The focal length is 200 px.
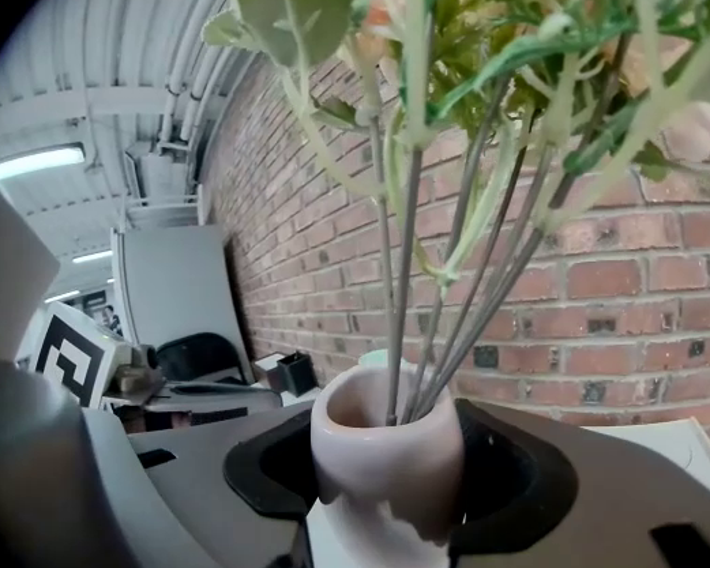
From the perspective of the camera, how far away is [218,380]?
854 mm

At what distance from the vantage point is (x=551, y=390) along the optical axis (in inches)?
7.74

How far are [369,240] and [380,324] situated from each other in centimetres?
17.4

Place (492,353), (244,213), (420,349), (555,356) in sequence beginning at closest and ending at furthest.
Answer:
(555,356), (492,353), (420,349), (244,213)

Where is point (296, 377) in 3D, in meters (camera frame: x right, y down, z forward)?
(-0.190, 0.289, 0.606)

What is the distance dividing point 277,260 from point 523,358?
2.384 ft

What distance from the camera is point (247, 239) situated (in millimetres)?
897

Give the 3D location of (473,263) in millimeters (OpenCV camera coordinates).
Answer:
(173, -33, 272)

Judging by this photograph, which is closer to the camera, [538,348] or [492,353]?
[538,348]

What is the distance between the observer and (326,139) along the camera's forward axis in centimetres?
46.1

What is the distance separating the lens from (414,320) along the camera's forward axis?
36.0cm

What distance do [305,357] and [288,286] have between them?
23.7 centimetres

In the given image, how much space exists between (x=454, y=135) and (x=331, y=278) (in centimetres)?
38.7

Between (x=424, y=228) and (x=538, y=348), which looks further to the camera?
(x=424, y=228)

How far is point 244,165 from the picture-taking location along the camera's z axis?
0.864 metres

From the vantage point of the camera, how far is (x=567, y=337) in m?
0.183

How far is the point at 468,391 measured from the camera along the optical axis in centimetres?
29.6

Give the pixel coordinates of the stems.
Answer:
(406, 271)

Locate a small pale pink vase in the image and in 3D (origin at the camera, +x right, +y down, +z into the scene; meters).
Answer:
(387, 480), at (0.007, 0.058, 0.045)
